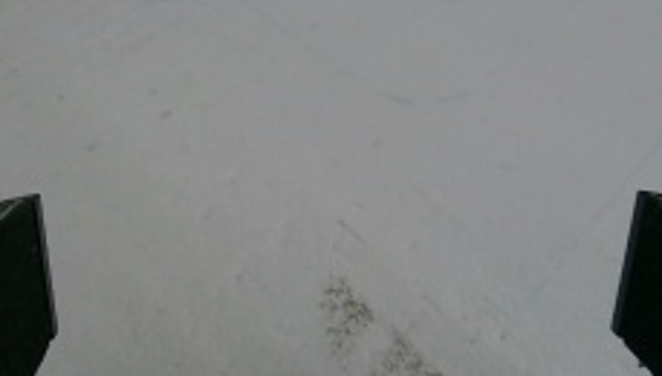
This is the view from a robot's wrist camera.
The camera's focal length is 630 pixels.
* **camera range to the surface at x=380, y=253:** 22.4 cm.
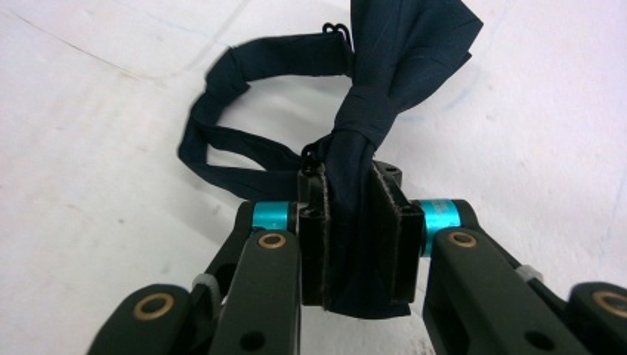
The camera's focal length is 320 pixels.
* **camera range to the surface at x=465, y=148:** 14.6 cm.
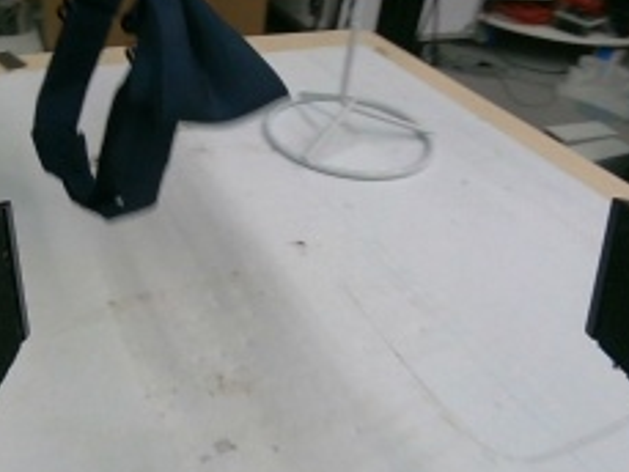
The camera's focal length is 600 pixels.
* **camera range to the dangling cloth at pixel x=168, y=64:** 16.9 cm.
